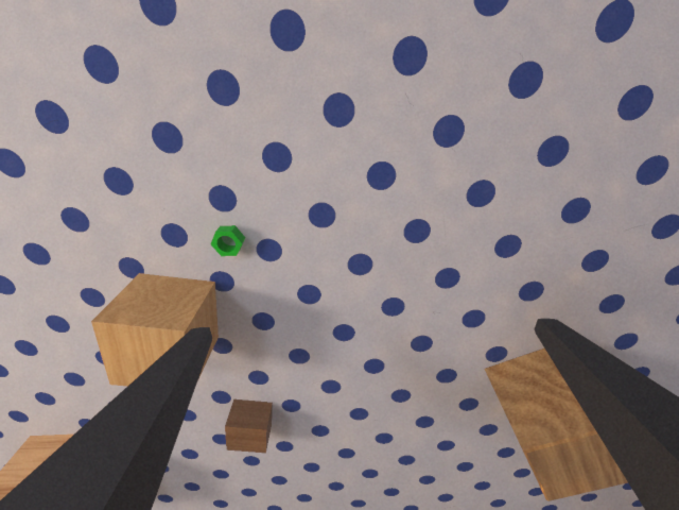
### What's the distance to the block at (x=152, y=322) from the camera position?
[A] 21 inches
[B] 7 inches
[C] 12 inches
[D] 4 inches
[B]

### nearer the camera? the spot at pixel (x=481, y=478) or the nut at (x=223, y=245)
[A] the nut at (x=223, y=245)
[B] the spot at pixel (x=481, y=478)
[A]

### Is the spot at pixel (x=384, y=208) located more distant from the camera compared to the spot at pixel (x=28, y=396)?
[A] Yes
[B] No
[B]

### Can you measure the block at (x=152, y=322) to the nut at (x=223, y=245)?
[A] 3 inches
[B] 2 inches
[B]

### How far off is the spot at pixel (x=298, y=97) from the spot at pixel (x=343, y=243)?
[A] 6 inches
[B] 3 inches
[C] 1 inch
[D] 2 inches
[B]

### Please tell me the depth of the spot at pixel (x=343, y=243) as seen from the camera.
[A] 8 inches
[B] 14 inches
[C] 25 inches
[A]

